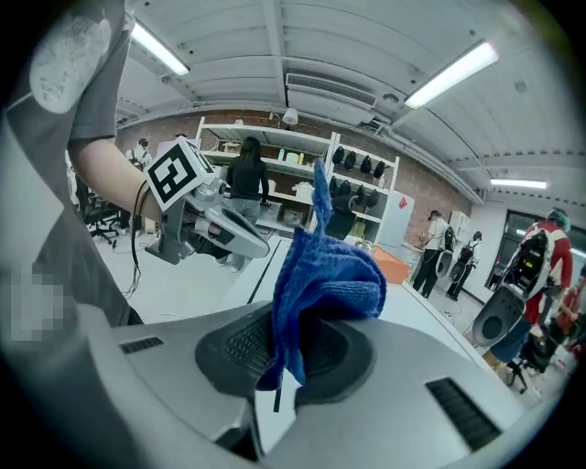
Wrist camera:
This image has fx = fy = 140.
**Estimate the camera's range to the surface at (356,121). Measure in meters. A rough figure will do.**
1.88 meters

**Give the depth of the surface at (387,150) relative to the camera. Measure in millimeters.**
2237 millimeters

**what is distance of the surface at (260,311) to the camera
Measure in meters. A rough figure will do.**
0.08 meters

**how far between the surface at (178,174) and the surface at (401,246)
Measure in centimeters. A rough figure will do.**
286 centimeters

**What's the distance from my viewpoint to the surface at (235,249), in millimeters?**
153 millimeters

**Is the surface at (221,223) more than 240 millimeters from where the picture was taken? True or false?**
false

